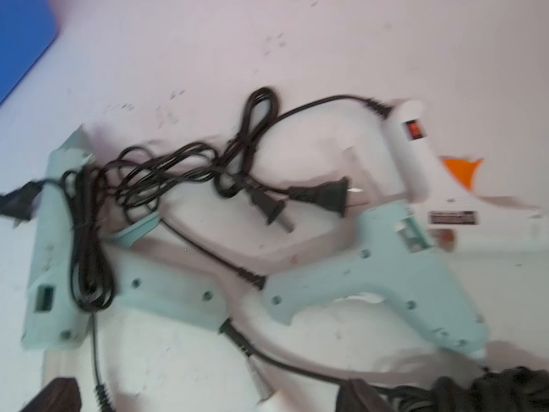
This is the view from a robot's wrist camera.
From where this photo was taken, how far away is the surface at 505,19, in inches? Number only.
13.2
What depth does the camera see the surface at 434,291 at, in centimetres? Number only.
21.7
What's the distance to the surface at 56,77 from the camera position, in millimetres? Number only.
284
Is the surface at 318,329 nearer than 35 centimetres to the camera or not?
Yes
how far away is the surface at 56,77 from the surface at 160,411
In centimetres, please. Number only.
30.7
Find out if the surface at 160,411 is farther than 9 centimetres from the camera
Yes
